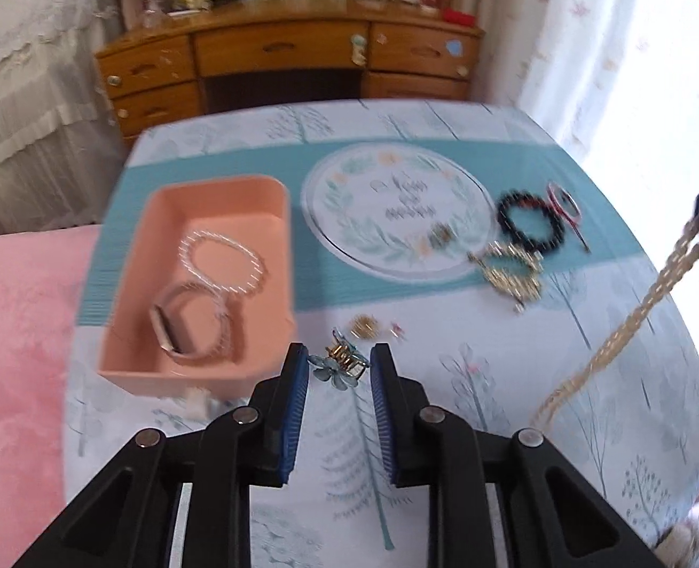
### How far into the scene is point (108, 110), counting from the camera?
About 76.9 cm from the camera.

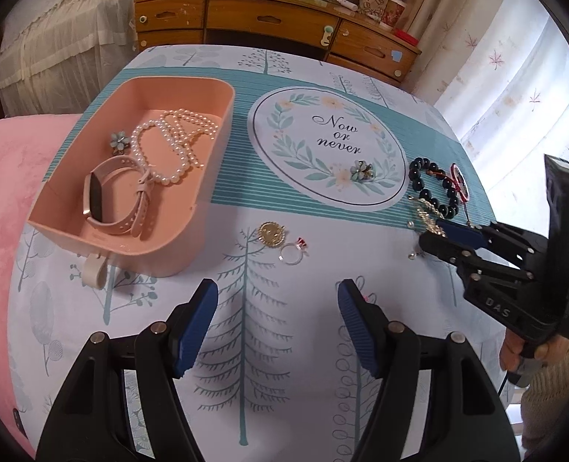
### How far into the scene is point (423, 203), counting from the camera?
About 22.4 cm from the camera.

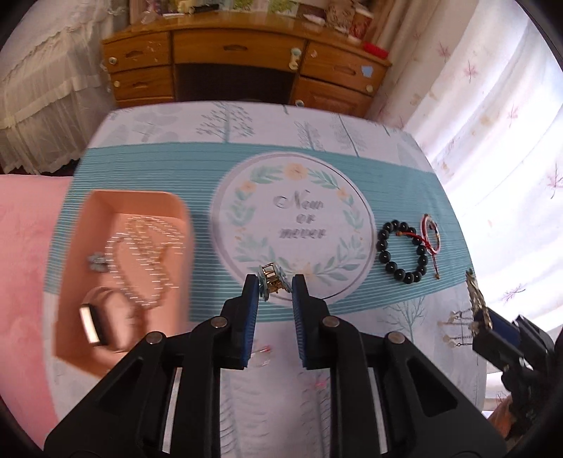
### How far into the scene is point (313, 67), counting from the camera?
About 67.7 cm from the camera.

